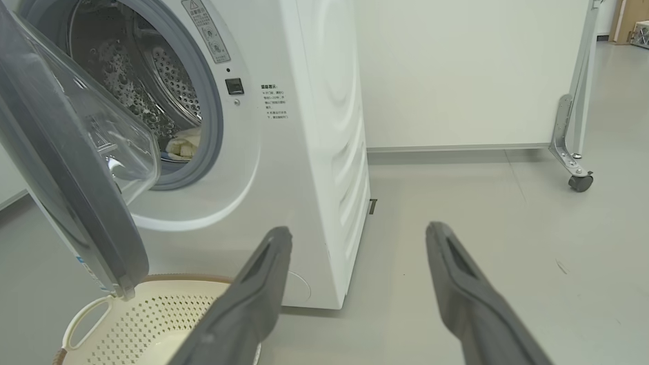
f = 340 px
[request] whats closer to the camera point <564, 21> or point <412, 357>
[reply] Point <412, 357>.
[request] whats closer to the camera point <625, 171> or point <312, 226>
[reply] Point <312, 226>.
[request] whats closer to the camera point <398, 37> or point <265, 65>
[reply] Point <265, 65>.
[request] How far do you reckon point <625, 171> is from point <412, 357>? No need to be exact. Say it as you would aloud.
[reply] Ninety-five centimetres.
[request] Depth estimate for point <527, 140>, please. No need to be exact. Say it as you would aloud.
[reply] One hundred eight centimetres.
